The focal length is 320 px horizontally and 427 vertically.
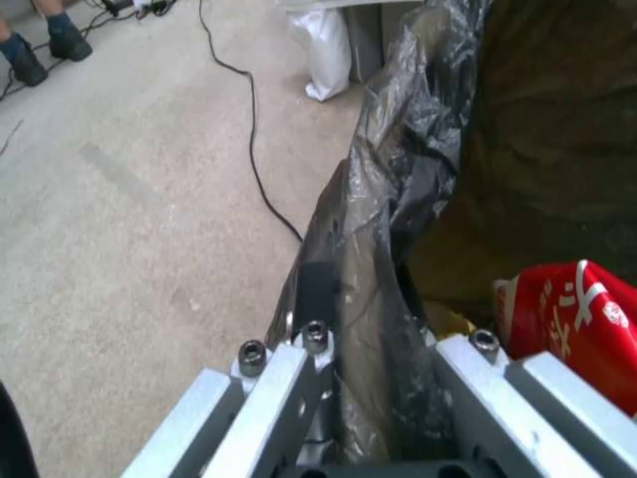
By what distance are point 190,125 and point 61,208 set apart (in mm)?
387

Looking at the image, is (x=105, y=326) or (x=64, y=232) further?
(x=64, y=232)

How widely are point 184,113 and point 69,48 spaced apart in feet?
2.56

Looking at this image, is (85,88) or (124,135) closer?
(124,135)

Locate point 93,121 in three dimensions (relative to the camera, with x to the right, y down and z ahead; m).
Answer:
(-0.766, -0.300, 1.104)

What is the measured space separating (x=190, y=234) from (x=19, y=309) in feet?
1.30

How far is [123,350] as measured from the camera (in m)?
0.63

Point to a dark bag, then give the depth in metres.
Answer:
(398, 166), 0.132 metres

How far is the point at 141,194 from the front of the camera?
86.4 cm

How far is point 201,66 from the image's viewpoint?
117.5 cm

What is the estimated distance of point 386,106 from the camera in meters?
0.14

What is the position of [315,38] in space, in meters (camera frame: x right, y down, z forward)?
(-0.005, -0.392, 0.848)

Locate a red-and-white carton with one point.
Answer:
(570, 318)

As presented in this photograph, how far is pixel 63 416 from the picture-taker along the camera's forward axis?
22.82 inches

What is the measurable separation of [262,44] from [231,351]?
90.3 cm

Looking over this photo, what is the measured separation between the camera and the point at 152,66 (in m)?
1.24

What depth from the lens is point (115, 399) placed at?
580 millimetres

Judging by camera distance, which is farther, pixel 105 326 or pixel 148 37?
pixel 148 37

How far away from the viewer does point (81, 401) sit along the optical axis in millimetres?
589
